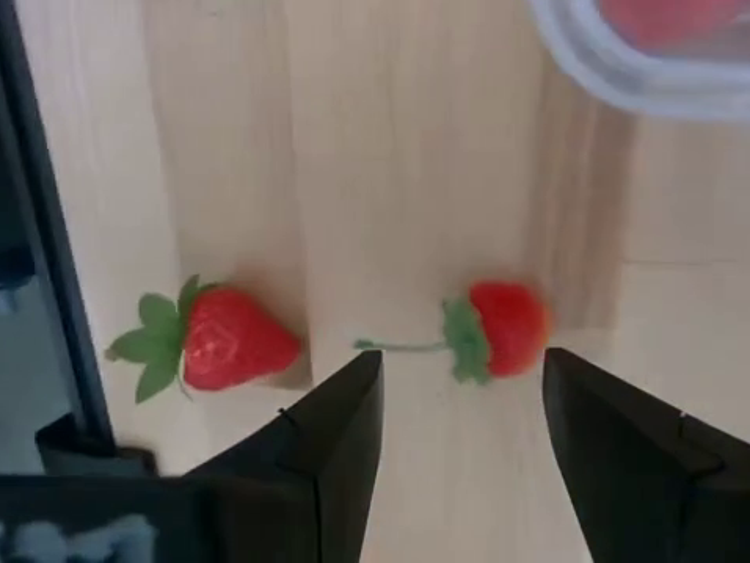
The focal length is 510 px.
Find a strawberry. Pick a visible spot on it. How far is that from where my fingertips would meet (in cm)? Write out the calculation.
Where the fingertips would meet: pixel (463, 370), depth: about 10.9 cm
Strawberry: pixel (239, 348), depth: about 14.8 cm
Forward = object depth - fingertip depth = 14.8 - 10.9 = 3.9 cm
Right of the fingertips: about -6.2 cm
Down from the fingertips: about 0.0 cm
Total distance = sqrt(forward^2 + right^2 + down^2) = sqrt(3.9^2 + (-6.2)^2 + 0.0^2) = 7.3 cm
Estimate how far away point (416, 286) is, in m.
0.154
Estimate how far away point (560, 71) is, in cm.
12.6
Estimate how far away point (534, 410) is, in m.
0.158
